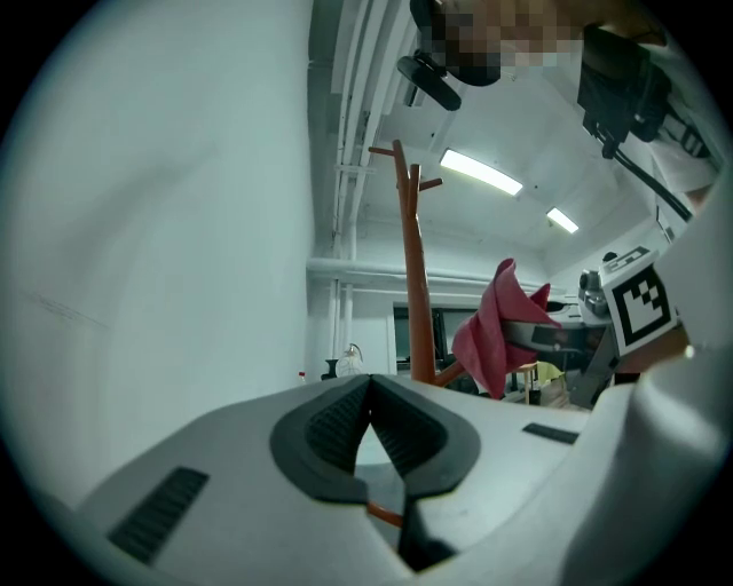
Depth comparison between point (423, 334) and point (458, 408): which is farther?
=> Point (423, 334) is more distant.
How far is point (430, 329) from where the picture was taken?
=> Roughly 218 millimeters.
Quick one: depth of point (466, 404)?
=> I'd estimate 65 millimeters.
So is point (257, 404) further from the camera than 50 millimeters, would you say? (yes/no)
=> yes
